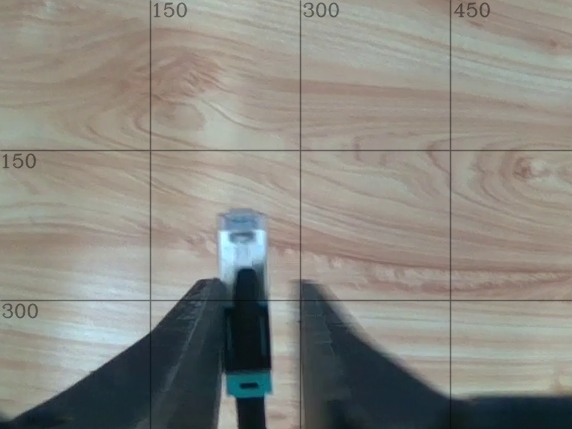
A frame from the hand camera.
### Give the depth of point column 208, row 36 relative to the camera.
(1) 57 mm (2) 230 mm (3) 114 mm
2

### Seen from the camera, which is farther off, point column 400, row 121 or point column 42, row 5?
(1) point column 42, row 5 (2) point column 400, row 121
2

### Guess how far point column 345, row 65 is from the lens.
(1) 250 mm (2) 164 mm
1

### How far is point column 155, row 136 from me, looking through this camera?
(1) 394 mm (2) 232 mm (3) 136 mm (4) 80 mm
2

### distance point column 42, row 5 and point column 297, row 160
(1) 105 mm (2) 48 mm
1

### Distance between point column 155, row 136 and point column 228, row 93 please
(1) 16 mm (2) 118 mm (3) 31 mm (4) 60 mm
3

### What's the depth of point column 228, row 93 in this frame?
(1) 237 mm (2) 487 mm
1

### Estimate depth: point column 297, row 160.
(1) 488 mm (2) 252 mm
2

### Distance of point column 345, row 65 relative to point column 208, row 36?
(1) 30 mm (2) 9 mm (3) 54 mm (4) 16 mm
3

